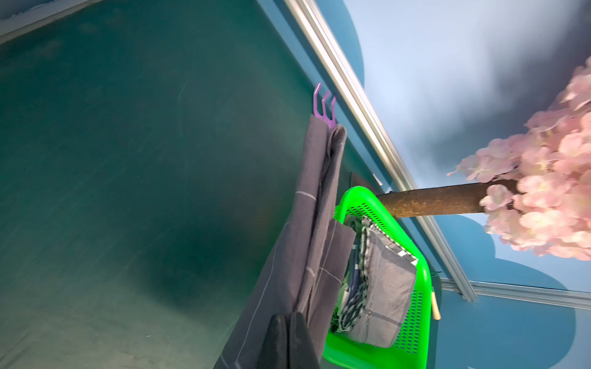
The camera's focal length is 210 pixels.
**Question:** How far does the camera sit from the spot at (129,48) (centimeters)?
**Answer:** 24.5

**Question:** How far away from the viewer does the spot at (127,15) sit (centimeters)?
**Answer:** 24.7

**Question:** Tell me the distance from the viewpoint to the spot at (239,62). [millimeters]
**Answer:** 331

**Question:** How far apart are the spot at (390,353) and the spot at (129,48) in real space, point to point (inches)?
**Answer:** 25.3

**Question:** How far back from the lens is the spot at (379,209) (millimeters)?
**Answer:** 382

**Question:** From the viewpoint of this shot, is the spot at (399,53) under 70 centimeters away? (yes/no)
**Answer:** yes

